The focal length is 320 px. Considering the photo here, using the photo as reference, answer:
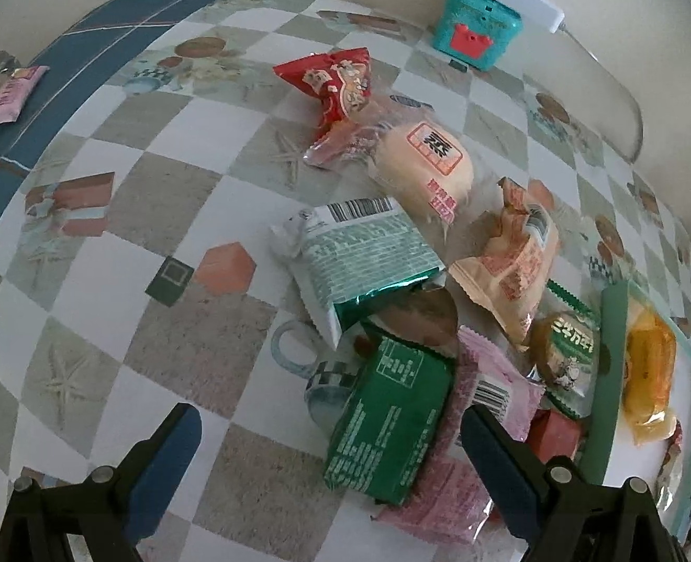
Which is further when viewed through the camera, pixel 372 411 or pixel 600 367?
pixel 600 367

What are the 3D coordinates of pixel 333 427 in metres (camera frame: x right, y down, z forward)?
(-0.006, 0.071, 0.145)

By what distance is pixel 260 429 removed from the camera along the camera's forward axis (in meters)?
0.138

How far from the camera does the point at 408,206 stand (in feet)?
0.534

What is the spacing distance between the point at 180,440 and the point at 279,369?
0.071 metres

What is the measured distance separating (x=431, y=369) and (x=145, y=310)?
0.481 feet

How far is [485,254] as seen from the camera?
0.602 feet

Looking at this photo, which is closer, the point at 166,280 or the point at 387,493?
the point at 387,493

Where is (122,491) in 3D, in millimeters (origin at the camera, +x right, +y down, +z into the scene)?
(-53, 49, 50)

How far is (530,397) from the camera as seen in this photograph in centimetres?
13.2

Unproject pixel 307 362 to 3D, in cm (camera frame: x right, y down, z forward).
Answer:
(-1.9, 4.0, 15.3)

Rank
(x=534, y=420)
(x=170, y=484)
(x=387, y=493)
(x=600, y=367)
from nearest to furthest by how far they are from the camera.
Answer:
(x=170, y=484) < (x=387, y=493) < (x=534, y=420) < (x=600, y=367)

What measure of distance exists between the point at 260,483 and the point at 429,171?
17.6 cm

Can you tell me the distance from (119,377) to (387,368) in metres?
0.136

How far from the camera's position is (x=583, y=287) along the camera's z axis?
0.681 ft

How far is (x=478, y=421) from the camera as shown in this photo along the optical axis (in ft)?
0.305

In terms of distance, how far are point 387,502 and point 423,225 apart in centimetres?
13.6

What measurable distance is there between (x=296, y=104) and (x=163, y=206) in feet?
0.390

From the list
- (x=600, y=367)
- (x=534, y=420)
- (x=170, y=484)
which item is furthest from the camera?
(x=600, y=367)

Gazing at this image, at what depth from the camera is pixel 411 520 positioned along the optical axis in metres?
0.116

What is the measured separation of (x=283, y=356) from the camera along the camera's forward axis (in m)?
0.152

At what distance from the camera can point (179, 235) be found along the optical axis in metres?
0.162
